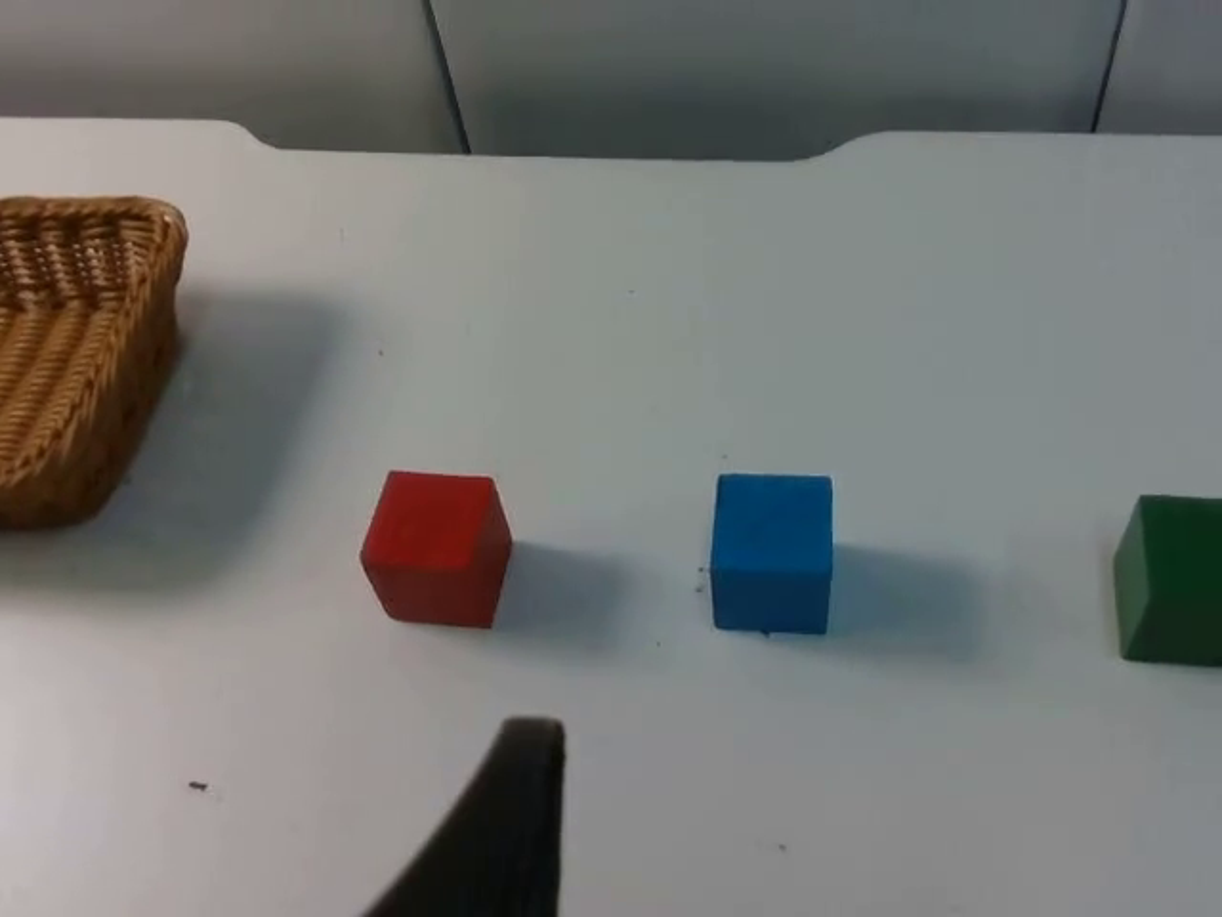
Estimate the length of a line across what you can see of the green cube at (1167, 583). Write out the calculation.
Physical size ≈ 6.8 cm
Endpoints: (1167, 495), (1167, 663)
Size in the image = 663 − 495 = 168 px
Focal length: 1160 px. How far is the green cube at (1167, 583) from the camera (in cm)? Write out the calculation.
Depth = focal length × physical size ÷ size in the image = 1160 × 6.8 ÷ 168 = 47.0 cm
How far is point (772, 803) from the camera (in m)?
0.464
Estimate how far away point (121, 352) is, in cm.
57.2
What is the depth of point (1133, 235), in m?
0.627
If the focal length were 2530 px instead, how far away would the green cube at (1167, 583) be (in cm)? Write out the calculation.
Depth = focal length × physical size ÷ size in the image = 2530 × 6.8 ÷ 168 = 102.4 cm
